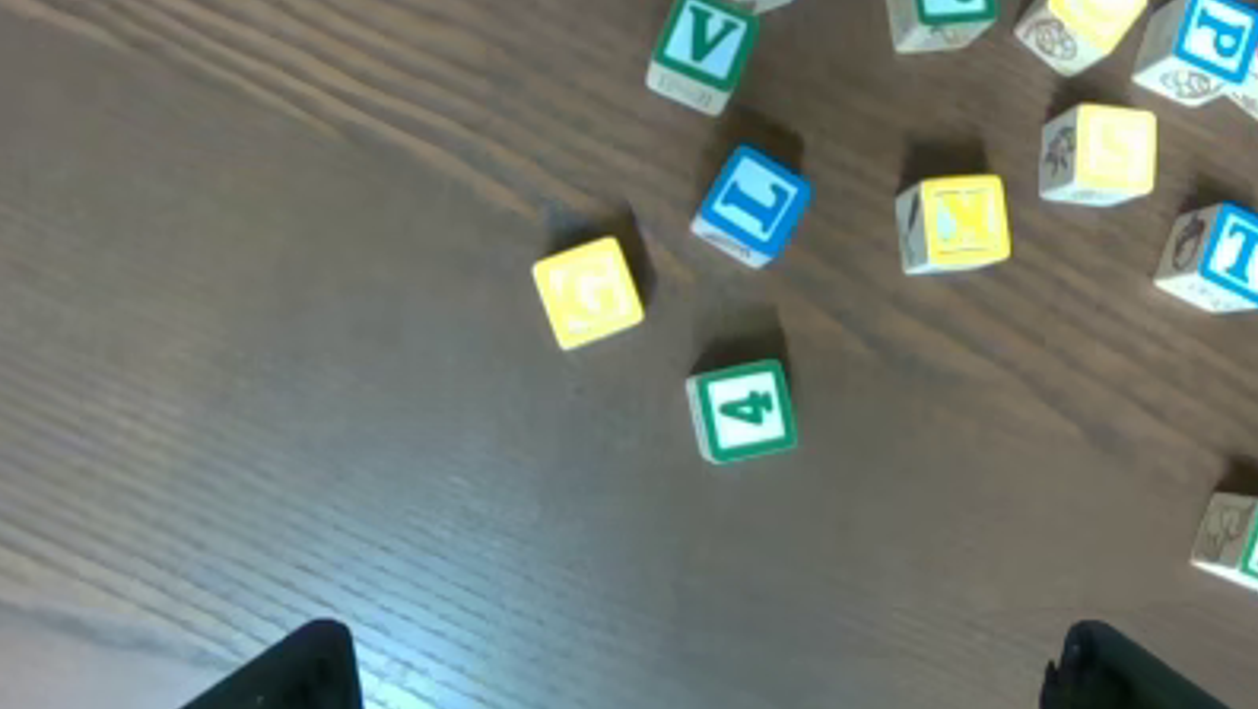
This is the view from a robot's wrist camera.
Q: Would a person carrying the yellow block near (1094,1) over to the yellow cube near (579,278) have to move it toward the right or the left side of the photo?
A: left
Q: vertically in the picture, does the yellow cube near (579,278) go down or up to reach the yellow block near (1094,1)?
A: up
Q: Would the yellow cube near (579,278) be narrow enough for fingers opened to 2 in? Write 1 for yes and 0 for no.
A: 1
